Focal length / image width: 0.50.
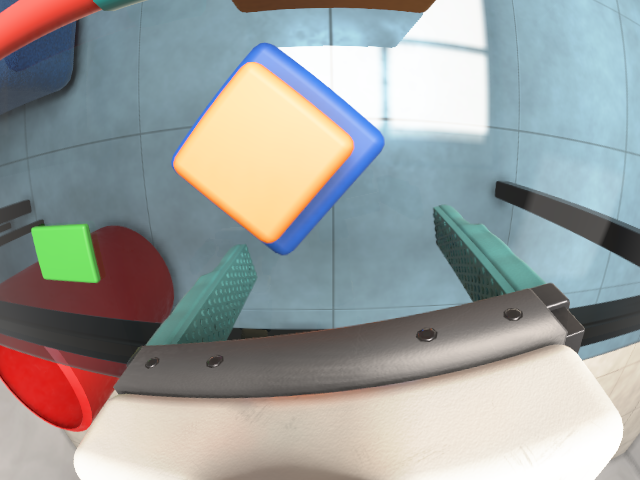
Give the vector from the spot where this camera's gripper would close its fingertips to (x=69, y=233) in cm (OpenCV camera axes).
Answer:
(-21.3, -0.8, 1.8)

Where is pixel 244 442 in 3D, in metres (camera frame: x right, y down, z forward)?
(-0.013, 0.035, 0.047)

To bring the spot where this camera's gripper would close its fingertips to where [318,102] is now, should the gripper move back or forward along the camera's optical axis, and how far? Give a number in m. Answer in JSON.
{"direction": "back", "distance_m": 0.034}

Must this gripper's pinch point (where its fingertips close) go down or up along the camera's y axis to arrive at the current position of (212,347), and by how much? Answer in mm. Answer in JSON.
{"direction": "down", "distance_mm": 26}

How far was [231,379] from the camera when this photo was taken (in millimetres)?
65

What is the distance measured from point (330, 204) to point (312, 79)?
0.220ft

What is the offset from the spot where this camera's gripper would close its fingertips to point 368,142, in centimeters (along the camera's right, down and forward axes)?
(1.2, -5.2, -2.8)

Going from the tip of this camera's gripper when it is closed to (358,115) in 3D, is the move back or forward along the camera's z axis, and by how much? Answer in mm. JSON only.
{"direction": "back", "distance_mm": 29}

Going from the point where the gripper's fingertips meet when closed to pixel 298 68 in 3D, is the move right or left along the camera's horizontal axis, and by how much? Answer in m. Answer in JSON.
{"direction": "left", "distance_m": 0.023}

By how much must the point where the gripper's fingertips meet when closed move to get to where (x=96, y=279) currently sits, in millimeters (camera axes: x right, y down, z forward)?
(-194, 30, 31)

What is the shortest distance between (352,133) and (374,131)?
1.2 centimetres

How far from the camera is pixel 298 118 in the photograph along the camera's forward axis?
12.0 centimetres

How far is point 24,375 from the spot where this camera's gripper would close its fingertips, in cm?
106.0

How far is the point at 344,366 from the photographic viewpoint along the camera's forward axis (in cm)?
6.2

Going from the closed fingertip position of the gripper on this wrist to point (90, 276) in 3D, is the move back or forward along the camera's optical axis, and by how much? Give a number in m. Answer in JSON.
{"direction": "forward", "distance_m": 0.029}

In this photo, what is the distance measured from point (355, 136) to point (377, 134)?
0.012 m

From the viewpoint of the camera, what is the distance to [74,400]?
0.666m

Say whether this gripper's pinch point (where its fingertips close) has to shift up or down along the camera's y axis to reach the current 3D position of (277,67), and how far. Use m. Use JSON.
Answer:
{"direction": "up", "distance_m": 0.090}

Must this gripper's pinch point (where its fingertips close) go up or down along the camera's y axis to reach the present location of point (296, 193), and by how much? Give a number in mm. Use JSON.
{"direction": "up", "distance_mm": 21}

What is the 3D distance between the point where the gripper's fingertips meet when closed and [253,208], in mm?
69
